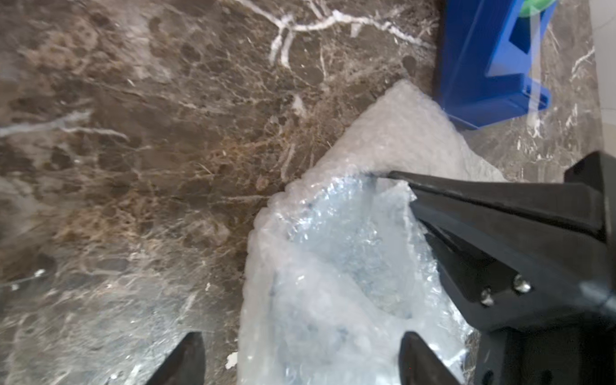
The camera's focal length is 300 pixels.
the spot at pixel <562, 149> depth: 40.1 cm
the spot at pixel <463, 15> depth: 24.4 cm
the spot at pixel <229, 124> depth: 17.0 cm
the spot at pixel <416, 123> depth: 19.1 cm
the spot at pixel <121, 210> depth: 14.5 cm
